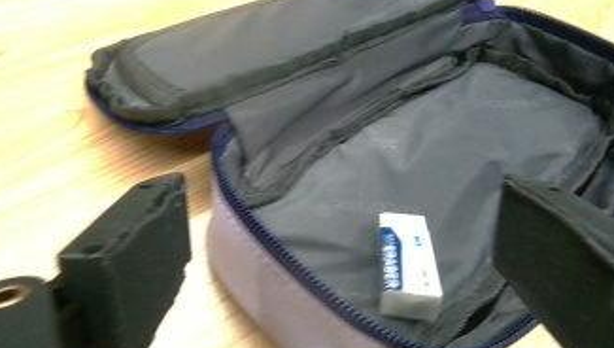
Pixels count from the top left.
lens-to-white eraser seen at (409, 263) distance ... 0.137 metres
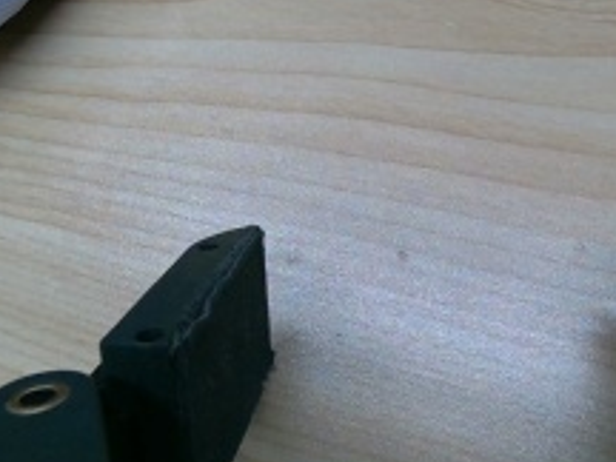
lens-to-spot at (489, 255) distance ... 0.110 metres
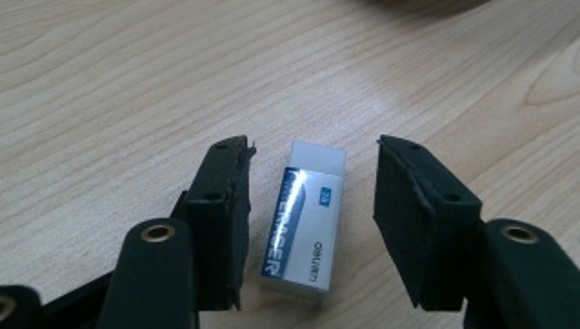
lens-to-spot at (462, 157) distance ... 0.136 metres
